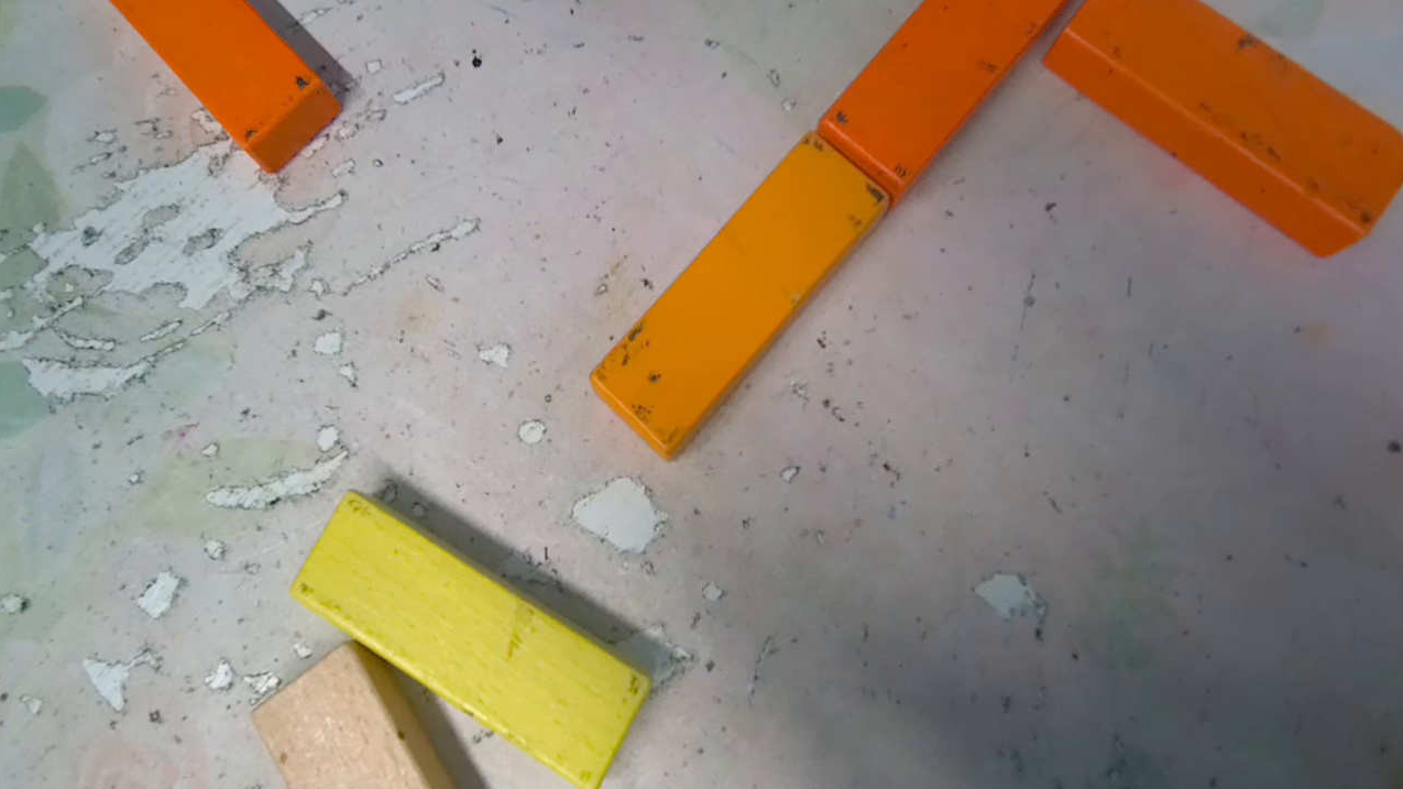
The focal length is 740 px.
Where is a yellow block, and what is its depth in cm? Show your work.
Position in the image: (463, 636)
Opposite edges: (319, 540), (623, 738)
Size in the image = √((623 − 319)² + (738 − 540)²) = 363 px
Actual size ≈ 8.9 cm
Depth = focal length × actual size ÷ size in the image = 740 × 8.9 ÷ 363 = 18.1 cm
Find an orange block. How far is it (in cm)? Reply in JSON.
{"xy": [251, 80], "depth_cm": 21.3}
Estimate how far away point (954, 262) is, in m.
0.20
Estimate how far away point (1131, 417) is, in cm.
19.4
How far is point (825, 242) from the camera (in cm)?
19.3
